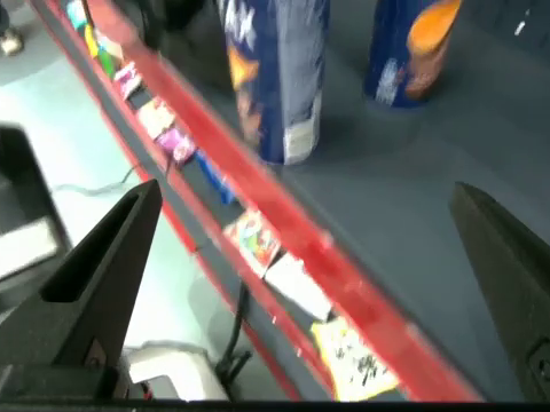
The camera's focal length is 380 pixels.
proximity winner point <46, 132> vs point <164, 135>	point <164, 135>
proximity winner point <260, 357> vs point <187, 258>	point <260, 357>
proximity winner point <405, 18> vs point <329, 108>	point <405, 18>
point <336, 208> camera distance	10.5 in
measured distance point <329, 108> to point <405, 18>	3.7 in
